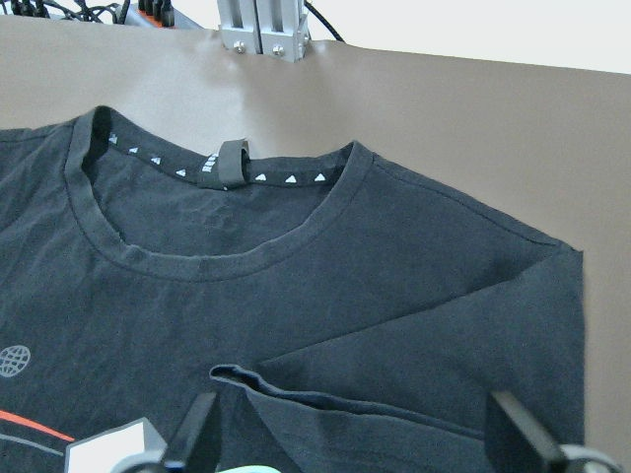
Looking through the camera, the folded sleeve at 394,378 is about 230mm away.
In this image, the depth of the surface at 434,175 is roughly 314mm.
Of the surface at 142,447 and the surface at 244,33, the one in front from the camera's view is the surface at 142,447.
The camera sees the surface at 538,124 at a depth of 337mm.
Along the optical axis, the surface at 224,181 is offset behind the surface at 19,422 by 74mm.
